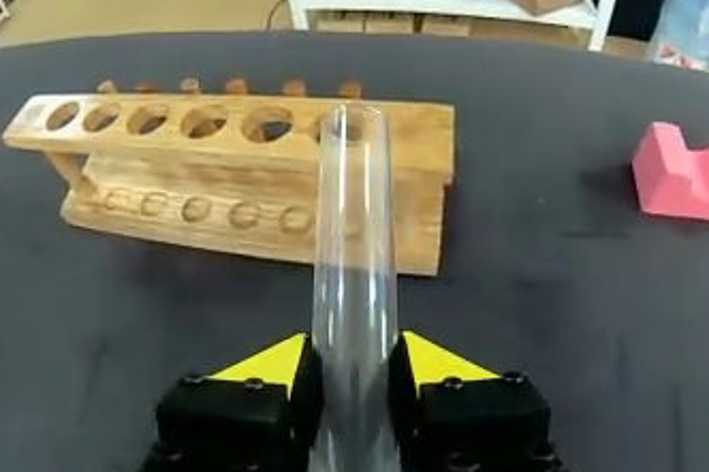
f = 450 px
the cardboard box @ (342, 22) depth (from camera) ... 166.0 cm
